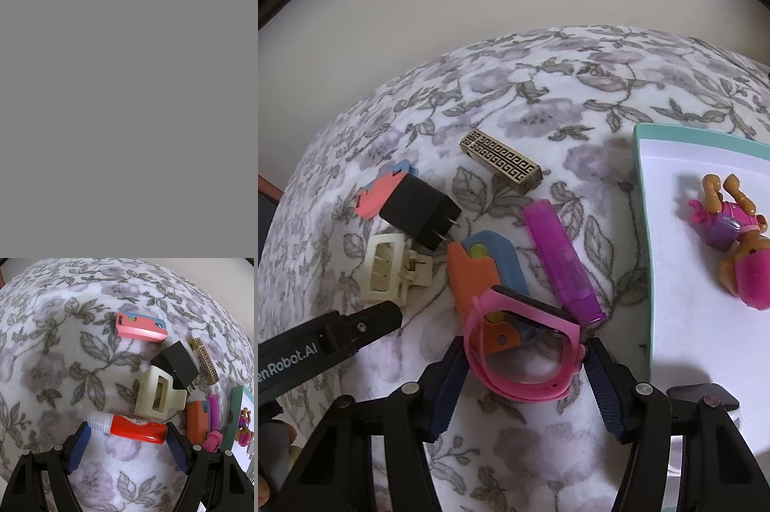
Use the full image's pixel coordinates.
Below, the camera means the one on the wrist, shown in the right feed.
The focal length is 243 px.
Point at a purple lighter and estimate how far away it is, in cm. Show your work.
Pixel: (563, 260)
Edge pixels: (546, 272), (578, 258)
Apparent span = √((578 − 546)² + (272 − 258)²) = 35 px
True span ≈ 2.0 cm
Distance from the camera = focal length × true span / apparent span = 243 × 2.0 / 35 = 13.9 cm
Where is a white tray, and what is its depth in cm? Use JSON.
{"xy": [697, 335], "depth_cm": 10.8}
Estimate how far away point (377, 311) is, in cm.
12.2
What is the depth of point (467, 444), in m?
0.130
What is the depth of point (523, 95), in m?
0.193
